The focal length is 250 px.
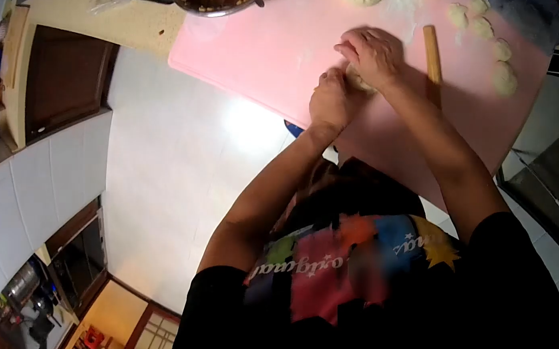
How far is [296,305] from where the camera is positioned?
18.9 centimetres

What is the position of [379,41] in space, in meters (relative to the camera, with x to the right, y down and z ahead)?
(0.168, -0.235, 0.359)

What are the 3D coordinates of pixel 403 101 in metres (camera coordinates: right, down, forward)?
(0.199, -0.121, 0.353)

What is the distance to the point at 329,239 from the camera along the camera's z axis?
0.815 ft

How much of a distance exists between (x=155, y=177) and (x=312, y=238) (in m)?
1.57

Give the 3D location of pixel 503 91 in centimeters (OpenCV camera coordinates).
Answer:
(54.5, -21.9, 39.4)

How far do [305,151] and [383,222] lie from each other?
154 millimetres

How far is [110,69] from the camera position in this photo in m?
1.23

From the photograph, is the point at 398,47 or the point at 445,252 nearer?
the point at 445,252

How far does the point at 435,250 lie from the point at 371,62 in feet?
1.03

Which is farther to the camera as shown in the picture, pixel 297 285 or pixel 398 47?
pixel 398 47

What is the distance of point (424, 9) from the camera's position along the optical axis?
350mm

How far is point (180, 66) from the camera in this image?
0.47 m

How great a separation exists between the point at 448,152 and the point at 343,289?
0.810 ft

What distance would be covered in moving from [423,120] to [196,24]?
47.2 centimetres

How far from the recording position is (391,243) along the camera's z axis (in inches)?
8.48

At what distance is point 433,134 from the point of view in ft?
1.01

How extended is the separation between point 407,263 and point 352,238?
67 millimetres

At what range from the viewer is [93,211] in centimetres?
181.9

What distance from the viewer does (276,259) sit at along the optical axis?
0.24 m
